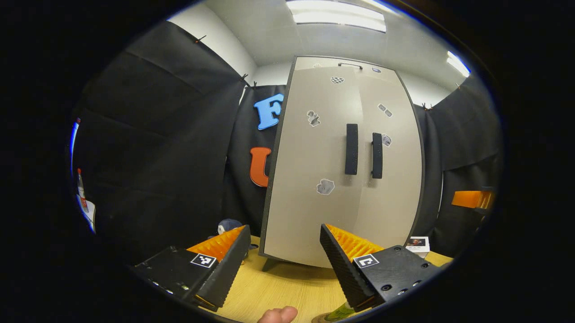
Prompt: Which would the camera see as farther away: the surface at (393, 99) or the surface at (254, 172)?
A) the surface at (254, 172) B) the surface at (393, 99)
Response: A

Prompt: For this image, determine the depth of the surface at (315, 72).
A) 12.0 centimetres B) 23.3 centimetres C) 88.0 centimetres D) 45.3 centimetres
Response: D

Prompt: Distance of the surface at (290, 103) relative to the surface at (393, 99)?
A) 39.5 centimetres B) 24.6 centimetres
Response: A

Prompt: What depth would a depth sensor at the camera report for the surface at (277, 115)?
A) 52.2 centimetres B) 99.4 centimetres
Response: B

Prompt: how far between the surface at (225, 226) and the surface at (254, 172)
A) 53.0 centimetres B) 27.6 centimetres C) 102.0 centimetres D) 196.2 centimetres
Response: A

Prompt: Looking at this photo, what's the depth of the surface at (291, 263)?
A) 90.6 centimetres B) 48.0 centimetres
Response: B

Prompt: Is it more than 30 centimetres from the camera to the surface at (290, 103)?
A) No B) Yes
Response: B

